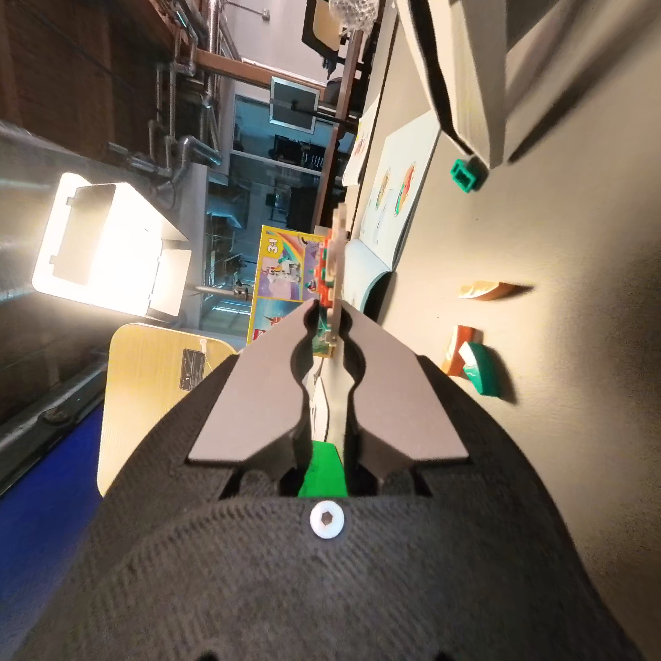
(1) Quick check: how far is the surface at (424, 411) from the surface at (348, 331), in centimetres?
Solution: Around 4.7 centimetres, point to point.
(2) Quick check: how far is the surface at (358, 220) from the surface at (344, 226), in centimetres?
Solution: Around 36.6 centimetres, point to point.
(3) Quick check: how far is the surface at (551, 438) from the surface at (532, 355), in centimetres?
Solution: Around 2.8 centimetres, point to point.
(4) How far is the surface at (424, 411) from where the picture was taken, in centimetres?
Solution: Roughly 7.6 centimetres from the viewpoint.
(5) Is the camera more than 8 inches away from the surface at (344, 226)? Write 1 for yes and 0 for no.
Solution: 0
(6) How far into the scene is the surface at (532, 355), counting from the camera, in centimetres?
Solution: About 10.1 centimetres.
